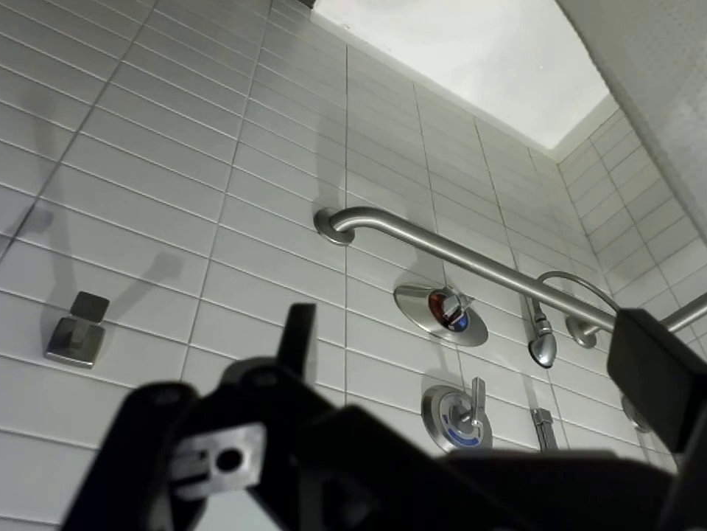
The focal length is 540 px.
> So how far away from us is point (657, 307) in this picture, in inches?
Estimated at 50.6 in.
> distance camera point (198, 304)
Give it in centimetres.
The camera is 73.0 cm from point (198, 304).
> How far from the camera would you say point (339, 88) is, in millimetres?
Point (339, 88) sits about 1315 mm away.
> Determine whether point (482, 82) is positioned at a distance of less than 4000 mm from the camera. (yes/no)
yes
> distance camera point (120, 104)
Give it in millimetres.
888 mm from the camera.
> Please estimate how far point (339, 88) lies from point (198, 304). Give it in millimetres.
Roughly 778 mm in a straight line.
